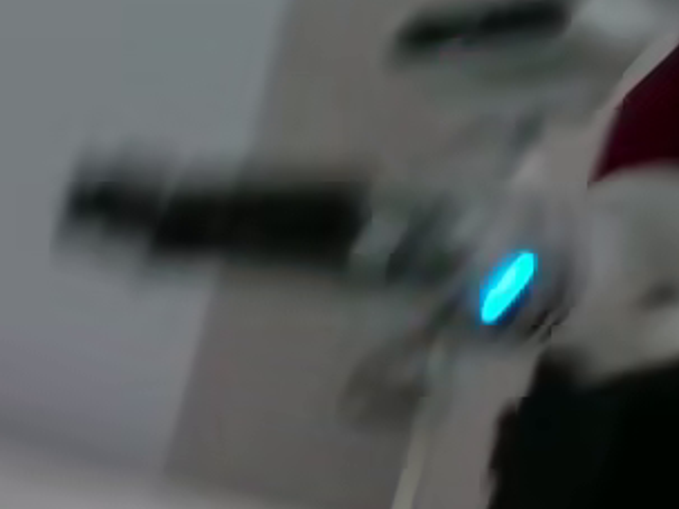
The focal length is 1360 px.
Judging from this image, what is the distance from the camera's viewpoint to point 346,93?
1.710m

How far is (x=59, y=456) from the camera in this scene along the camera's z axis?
78.3 cm

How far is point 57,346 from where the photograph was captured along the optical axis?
771mm

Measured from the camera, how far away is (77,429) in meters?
0.780

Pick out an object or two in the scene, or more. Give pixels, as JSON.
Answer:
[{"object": "blue light", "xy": [509, 288]}]

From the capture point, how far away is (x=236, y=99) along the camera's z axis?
757mm

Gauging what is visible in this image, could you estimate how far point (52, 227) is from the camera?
75.5 centimetres

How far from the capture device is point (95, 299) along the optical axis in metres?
0.769

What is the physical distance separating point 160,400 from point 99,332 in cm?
5.2

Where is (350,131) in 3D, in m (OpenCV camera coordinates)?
(0.015, -0.156, 1.718)

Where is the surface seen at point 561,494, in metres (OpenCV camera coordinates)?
(0.157, 0.170, 1.008)

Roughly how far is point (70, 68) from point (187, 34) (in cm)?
6.7

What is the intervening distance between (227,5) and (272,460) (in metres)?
1.001

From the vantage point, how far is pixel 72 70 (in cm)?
73.8

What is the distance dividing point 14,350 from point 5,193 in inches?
3.54
